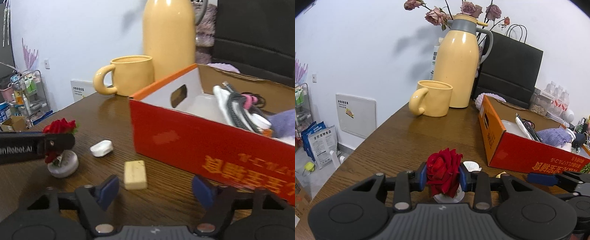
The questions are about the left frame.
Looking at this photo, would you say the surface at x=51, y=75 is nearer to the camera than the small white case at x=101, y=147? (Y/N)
N
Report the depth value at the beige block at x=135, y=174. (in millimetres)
Approx. 167 millimetres
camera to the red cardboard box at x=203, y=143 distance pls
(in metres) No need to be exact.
Approx. 0.15 metres
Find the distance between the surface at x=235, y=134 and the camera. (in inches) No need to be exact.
Approx. 5 inches
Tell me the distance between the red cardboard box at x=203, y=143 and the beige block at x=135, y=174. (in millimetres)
Approx. 74 millimetres
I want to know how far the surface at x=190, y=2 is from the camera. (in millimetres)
Approx. 357 millimetres
